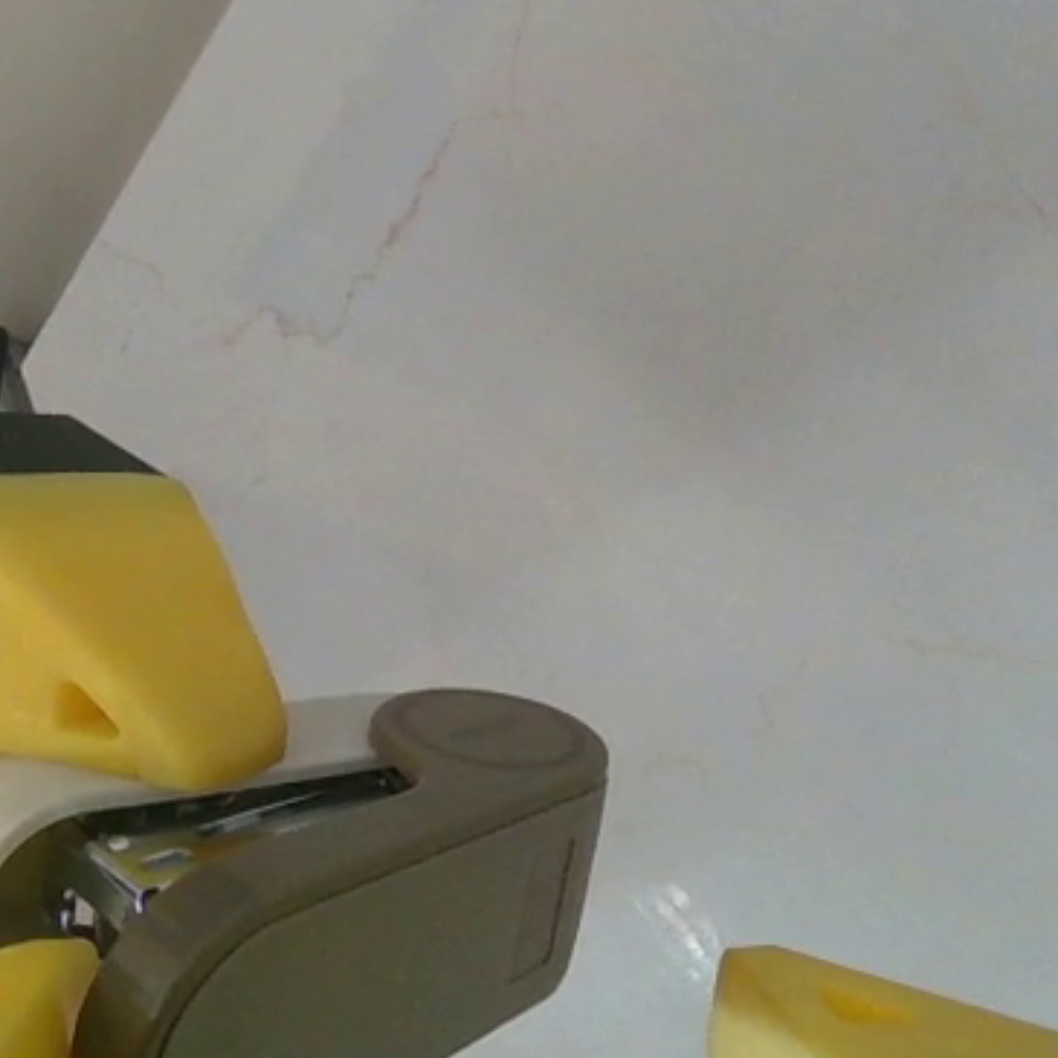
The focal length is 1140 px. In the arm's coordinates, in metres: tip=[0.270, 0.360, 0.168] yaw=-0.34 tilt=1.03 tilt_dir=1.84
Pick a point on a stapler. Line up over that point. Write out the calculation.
Stapler: at (375, 908)
Going straight down, the gripper lands at: (413, 995)
Offset right in the image ≈ -0.001 m
Offset up in the image ≈ 0.007 m
Image right, in the arm's axes = (cos(yaw), sin(yaw)) = (cos(-0.34), sin(-0.34)) = (0.943, -0.333)
Image up, in the arm's axes = (-sin(yaw), cos(yaw)) = (0.333, 0.943)
Move = offset right × image right + offset up × image up = -0.001 × (0.943, -0.333) + 0.007 × (0.333, 0.943) = (0.001, 0.007) m
New position = tip + move = (0.270, 0.360) + (0.001, 0.007) = (0.271, 0.367) m
Distance to move = √(0.001² + 0.007²) = 0.007 m
Lined up before the move (within 0.02 m)? 0.007 < 0.02, so yes
